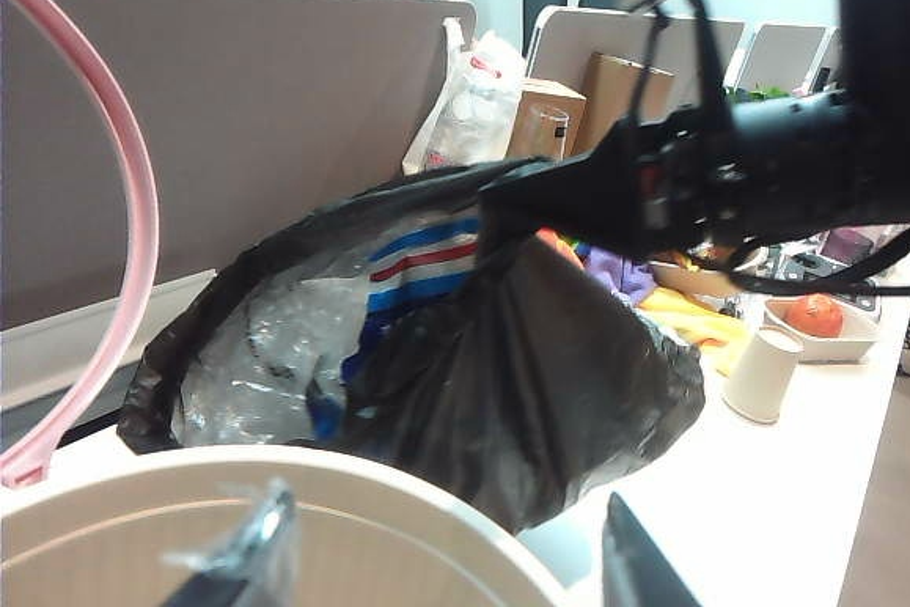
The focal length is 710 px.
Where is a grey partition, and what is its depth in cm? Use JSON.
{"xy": [269, 120], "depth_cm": 77.2}
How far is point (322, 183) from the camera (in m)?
0.892
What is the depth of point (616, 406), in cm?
38.7
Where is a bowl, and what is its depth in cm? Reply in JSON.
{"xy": [836, 348], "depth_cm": 103.0}
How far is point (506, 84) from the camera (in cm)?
99.1
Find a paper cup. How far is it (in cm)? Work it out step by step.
Location: (763, 376)
Opposite edges: (745, 419), (776, 330)
Size in pixels = √((776 - 745)² + (419 - 330)²) = 94 px
Real size ≈ 11.4 cm
Distance = focal length × real size / size in pixels = 710 × 11.4 / 94 = 86.1 cm
